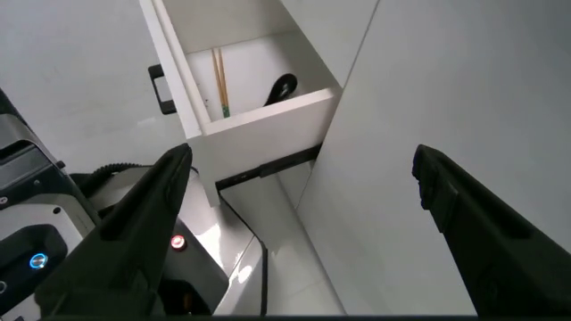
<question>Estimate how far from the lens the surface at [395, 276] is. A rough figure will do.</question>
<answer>Close to 37 centimeters.</answer>
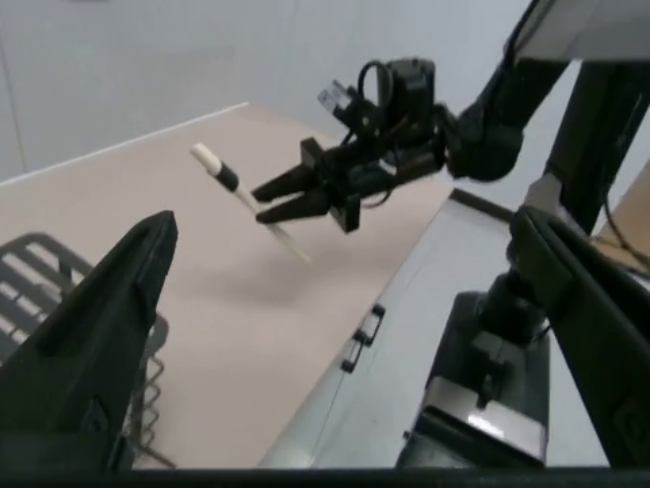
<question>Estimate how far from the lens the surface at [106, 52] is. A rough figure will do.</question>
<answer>Close to 78 centimeters.</answer>
